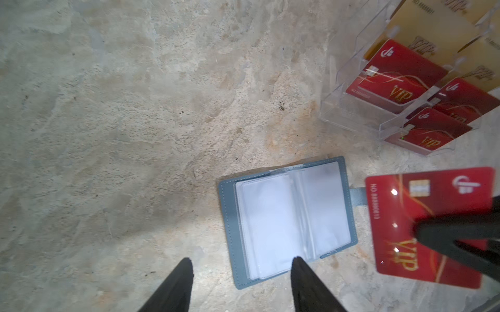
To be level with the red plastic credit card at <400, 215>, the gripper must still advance 1.1 inches.
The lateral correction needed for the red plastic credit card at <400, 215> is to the right.
